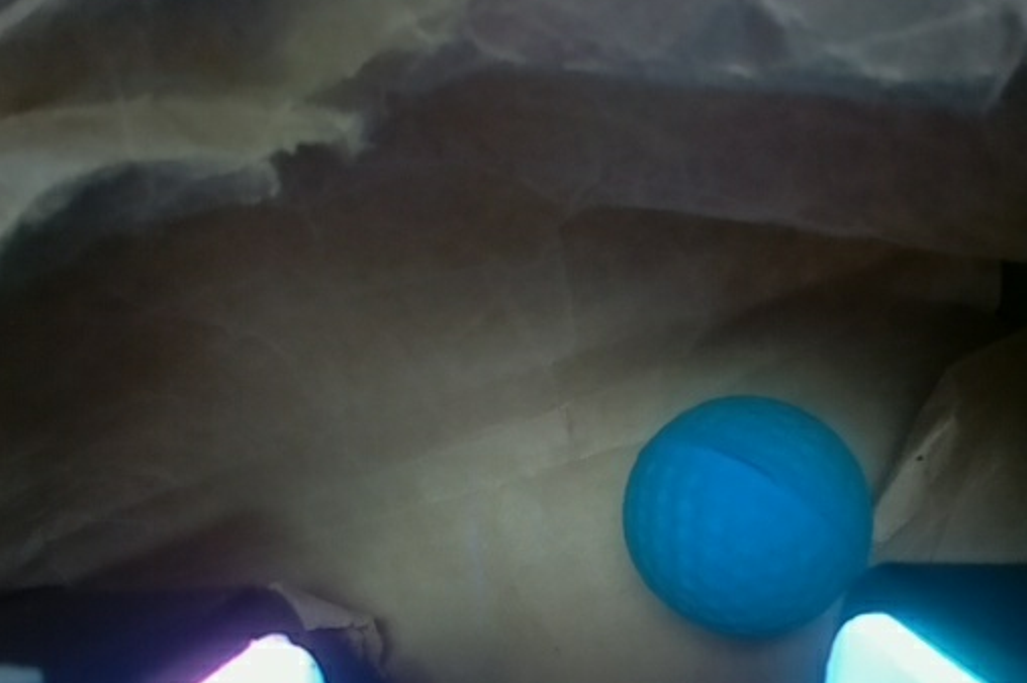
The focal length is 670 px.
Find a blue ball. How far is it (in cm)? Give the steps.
Position in the image: (747, 500)
Edge pixels: (663, 600), (831, 431)
Size in the image = sqrt((831 - 663)^2 + (600 - 431)^2) = 238 px
Real size: about 3.8 cm
Depth = focal length * real size / size in the image = 670 * 3.8 / 238 = 10.7 cm
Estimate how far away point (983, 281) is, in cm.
12.5
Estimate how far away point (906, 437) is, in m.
0.127
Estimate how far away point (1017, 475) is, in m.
0.124
